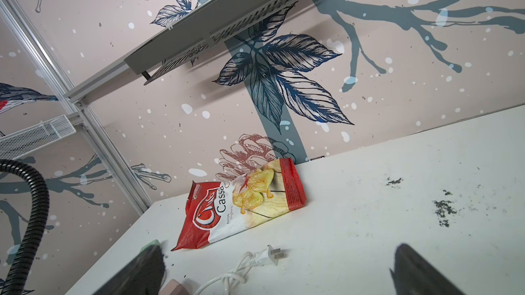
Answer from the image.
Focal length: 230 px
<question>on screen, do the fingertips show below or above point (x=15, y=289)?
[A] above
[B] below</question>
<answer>A</answer>
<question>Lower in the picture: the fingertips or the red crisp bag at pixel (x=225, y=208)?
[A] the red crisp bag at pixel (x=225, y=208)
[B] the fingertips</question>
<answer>B</answer>
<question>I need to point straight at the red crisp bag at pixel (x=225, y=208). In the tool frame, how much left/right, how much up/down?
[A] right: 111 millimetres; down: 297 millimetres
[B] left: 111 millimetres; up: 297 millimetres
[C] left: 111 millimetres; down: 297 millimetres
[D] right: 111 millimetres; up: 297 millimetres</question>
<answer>C</answer>
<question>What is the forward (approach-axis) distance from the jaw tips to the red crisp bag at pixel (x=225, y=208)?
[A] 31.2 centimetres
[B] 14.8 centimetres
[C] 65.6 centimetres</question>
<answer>A</answer>
